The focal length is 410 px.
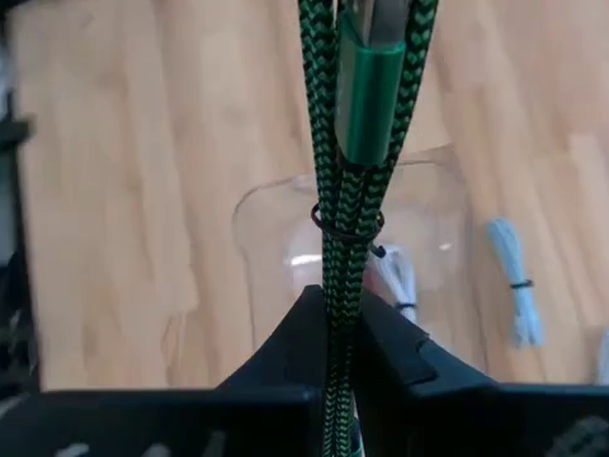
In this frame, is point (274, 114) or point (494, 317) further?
point (274, 114)

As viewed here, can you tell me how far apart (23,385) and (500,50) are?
58.9 centimetres

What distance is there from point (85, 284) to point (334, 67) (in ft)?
1.506

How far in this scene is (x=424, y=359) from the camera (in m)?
0.068

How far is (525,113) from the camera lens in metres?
0.378

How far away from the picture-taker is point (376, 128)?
6.7 centimetres

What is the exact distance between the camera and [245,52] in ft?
1.450

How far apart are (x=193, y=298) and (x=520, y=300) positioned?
0.304m

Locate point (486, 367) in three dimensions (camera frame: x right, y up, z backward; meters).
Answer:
(0.158, -0.121, -0.360)

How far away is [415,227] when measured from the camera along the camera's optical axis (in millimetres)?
385

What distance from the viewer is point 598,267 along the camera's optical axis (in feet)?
1.155

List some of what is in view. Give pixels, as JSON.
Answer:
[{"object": "strands", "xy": [340, 273]}]

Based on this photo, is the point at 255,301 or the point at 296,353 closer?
the point at 296,353

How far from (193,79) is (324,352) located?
17.35 inches

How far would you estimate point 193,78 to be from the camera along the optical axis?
451 mm

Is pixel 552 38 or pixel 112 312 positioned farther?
pixel 112 312

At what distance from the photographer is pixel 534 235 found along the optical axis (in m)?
0.364

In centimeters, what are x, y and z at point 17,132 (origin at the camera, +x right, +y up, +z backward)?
(-34.0, 11.3, -48.3)
